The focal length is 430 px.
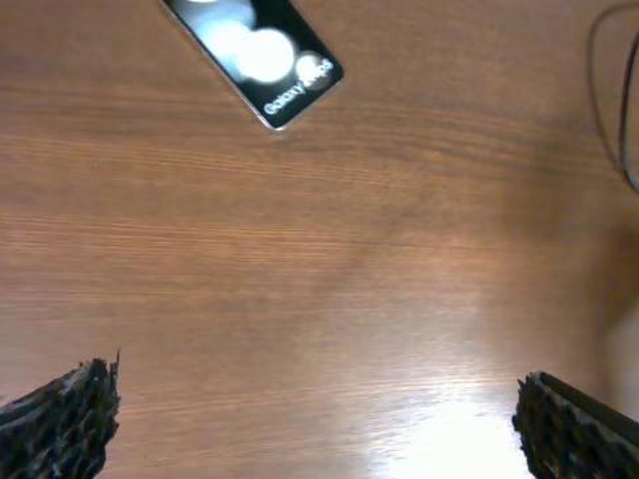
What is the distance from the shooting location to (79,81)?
0.852 ft

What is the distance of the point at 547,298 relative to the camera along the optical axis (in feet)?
1.138

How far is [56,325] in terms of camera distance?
249mm

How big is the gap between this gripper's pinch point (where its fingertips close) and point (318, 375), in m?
0.203

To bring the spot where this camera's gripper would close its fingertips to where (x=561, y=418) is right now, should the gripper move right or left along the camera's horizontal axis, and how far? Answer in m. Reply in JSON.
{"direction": "right", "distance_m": 0.046}

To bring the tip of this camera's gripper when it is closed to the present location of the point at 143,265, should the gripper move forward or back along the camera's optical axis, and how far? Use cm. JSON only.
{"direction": "forward", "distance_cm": 16.9}

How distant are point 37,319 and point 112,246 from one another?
0.057m

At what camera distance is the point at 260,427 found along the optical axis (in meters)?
0.277

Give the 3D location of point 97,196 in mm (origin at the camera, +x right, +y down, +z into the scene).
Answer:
(-132, -26, 259)

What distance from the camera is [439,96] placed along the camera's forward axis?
330mm

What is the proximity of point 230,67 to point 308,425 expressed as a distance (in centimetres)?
24.0

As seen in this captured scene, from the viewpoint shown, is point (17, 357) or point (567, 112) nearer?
point (17, 357)

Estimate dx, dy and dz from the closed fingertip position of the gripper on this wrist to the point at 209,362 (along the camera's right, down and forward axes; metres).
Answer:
(-0.069, 0.043, 0.176)

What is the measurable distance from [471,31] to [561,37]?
9.1cm

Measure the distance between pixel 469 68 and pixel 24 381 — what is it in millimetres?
369

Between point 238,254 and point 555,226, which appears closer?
point 238,254

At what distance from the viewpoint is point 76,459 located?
0.083 meters

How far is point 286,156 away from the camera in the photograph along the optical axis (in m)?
0.293

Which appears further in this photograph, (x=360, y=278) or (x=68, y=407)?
(x=360, y=278)

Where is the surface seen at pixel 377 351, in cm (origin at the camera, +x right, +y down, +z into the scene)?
(4.1, 7.9, 30.3)

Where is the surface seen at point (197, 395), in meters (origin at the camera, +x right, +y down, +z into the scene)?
(-0.075, 0.097, 0.268)

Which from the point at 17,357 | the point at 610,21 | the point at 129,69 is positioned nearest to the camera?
the point at 17,357

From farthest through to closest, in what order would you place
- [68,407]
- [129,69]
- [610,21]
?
[610,21] > [129,69] > [68,407]

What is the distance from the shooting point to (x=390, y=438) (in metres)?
0.302

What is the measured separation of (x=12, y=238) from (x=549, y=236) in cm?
37.8

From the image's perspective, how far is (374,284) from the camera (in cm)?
30.5

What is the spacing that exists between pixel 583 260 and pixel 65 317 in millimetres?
387
